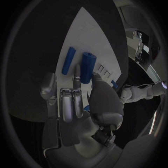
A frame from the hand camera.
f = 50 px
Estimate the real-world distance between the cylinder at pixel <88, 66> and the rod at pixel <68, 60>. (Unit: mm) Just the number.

43

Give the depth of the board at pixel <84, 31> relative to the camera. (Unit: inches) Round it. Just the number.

3

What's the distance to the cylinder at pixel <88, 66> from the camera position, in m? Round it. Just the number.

0.10

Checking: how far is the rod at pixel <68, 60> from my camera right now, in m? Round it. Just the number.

0.09

